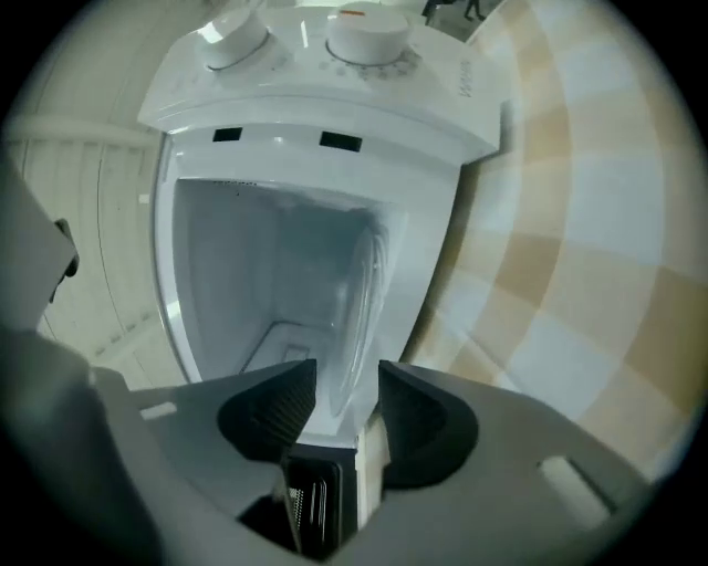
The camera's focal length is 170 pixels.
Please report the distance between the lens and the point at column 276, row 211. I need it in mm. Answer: The depth is 307 mm.
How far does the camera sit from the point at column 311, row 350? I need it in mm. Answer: 352 mm or so.
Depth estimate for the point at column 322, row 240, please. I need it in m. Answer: It's roughly 0.349 m from the lens.
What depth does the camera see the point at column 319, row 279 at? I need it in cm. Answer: Maybe 37.9 cm.
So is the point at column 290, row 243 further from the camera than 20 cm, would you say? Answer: yes
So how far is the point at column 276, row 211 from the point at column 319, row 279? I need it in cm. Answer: It comes to 17.2 cm.
